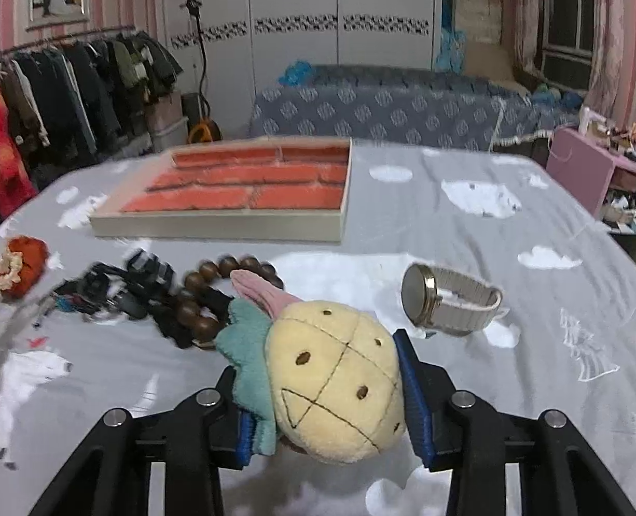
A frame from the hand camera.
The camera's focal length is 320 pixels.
less depth (the spot at 66,200 vs the spot at 282,67): the spot at 66,200
true distance the spot at 404,108 to the spot at 258,255: 139.3 cm
3D dist the spot at 512,227 to the spot at 104,59: 227.4 cm
the spot at 512,227 range from camera: 32.0 cm
